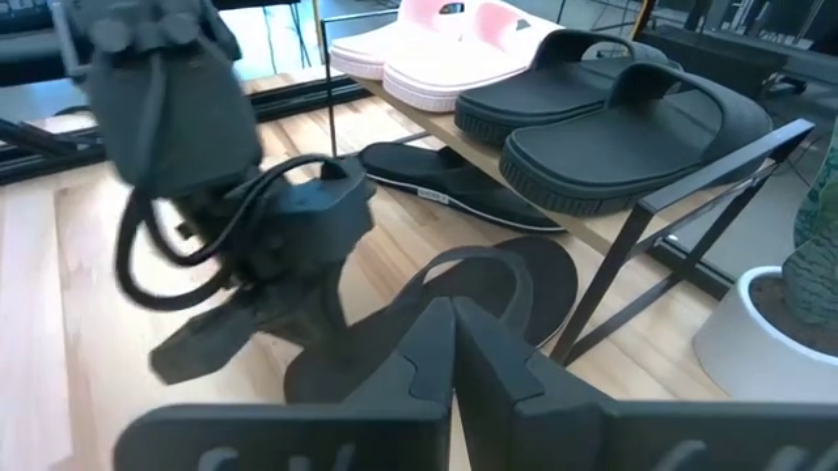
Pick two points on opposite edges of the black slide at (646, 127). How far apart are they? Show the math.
True size: about 14.8 cm
Edges: (521, 193), (722, 88)
Apparent size = sqrt((722 - 521)^2 + (193 - 88)^2) = 227 px
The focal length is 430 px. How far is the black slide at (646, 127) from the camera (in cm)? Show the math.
Distance from the camera = focal length * true size / apparent size = 430 * 14.8 / 227 = 28.0 cm
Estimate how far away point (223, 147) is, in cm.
18.5
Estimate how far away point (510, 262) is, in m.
0.415
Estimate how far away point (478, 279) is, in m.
0.399
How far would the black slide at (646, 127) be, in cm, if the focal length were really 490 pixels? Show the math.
Distance from the camera = focal length * true size / apparent size = 490 * 14.8 / 227 = 31.9 cm
